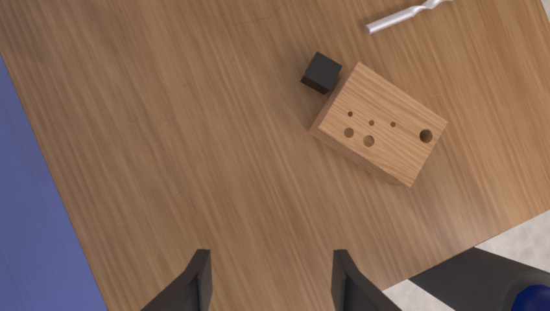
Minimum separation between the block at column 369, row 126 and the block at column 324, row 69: 0.6cm
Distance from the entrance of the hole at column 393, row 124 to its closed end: 0.3cm
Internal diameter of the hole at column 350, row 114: 0.5cm
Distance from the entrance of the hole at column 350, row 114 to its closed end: 0.5cm
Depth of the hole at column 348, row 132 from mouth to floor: 0.5cm
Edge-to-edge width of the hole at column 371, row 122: 0.5cm
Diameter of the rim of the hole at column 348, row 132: 1.0cm
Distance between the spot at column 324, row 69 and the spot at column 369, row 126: 7.2cm
